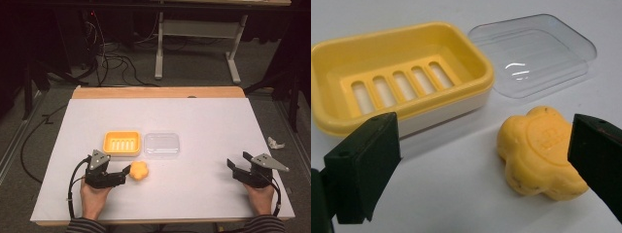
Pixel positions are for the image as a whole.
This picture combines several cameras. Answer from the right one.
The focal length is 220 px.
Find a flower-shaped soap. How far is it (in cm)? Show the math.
Pixel: (538, 155)
Edge pixels: (527, 113), (550, 198)
Size in the image = √((550 − 527)² + (198 − 113)²) = 88 px
Real size ≈ 5.7 cm
Distance = focal length × real size / size in the image = 220 × 5.7 / 88 = 14.2 cm
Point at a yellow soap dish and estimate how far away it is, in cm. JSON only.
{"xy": [400, 77], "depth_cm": 19.8}
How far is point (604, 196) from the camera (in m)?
0.07
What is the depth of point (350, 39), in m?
0.17
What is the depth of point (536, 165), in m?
0.13
